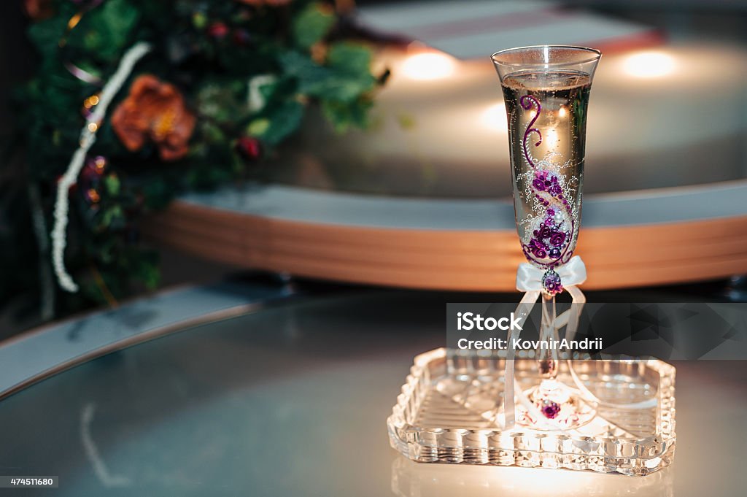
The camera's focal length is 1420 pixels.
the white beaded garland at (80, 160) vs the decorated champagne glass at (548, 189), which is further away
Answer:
The white beaded garland, I'd say.
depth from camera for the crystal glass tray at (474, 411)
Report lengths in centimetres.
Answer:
Maybe 87.4 cm.
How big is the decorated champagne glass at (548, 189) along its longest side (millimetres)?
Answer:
Looks like 209 mm.
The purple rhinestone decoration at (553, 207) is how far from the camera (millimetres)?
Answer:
787 mm.
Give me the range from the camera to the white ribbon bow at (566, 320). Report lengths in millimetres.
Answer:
The white ribbon bow at (566, 320) sits about 841 mm away.
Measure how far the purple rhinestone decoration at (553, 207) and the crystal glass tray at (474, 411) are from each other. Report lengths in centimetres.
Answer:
15.6 cm
